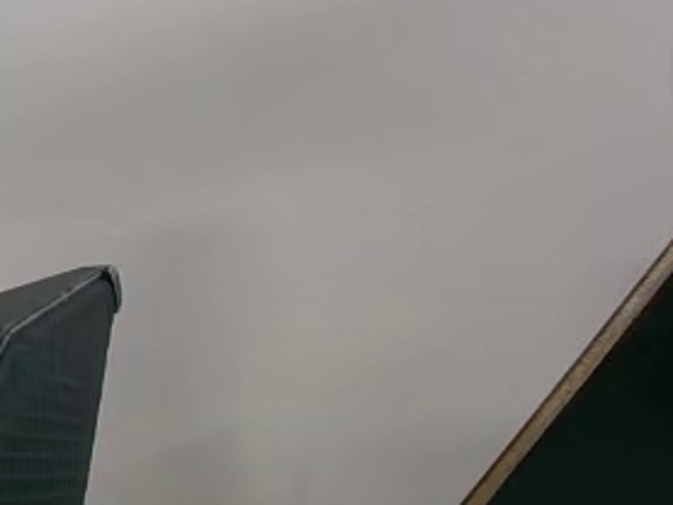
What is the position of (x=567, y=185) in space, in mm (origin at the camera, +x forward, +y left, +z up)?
(131, -32, 9)

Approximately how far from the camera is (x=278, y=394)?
130 millimetres

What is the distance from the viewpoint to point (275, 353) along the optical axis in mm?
132

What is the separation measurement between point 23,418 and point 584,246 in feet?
0.26

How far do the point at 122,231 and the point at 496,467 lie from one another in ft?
0.22

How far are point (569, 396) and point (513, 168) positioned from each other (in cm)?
3.3

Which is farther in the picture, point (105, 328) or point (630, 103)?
point (630, 103)

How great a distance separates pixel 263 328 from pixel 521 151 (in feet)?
0.14

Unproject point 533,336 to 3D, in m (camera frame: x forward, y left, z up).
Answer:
(0.124, -0.025, -0.011)

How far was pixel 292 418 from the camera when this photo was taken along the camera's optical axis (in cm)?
12.8

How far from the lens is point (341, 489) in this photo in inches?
4.84

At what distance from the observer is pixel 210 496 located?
0.13 meters

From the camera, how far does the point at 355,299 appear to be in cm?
13.2

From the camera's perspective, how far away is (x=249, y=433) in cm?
12.8

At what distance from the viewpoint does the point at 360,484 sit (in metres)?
0.12

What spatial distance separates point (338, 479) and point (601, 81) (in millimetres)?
66

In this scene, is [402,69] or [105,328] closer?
[105,328]

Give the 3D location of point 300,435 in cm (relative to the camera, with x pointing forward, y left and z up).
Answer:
(12.7, 0.5, -2.4)

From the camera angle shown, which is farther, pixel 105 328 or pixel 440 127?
pixel 440 127

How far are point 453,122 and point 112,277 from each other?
60 millimetres

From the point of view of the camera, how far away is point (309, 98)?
0.15 metres
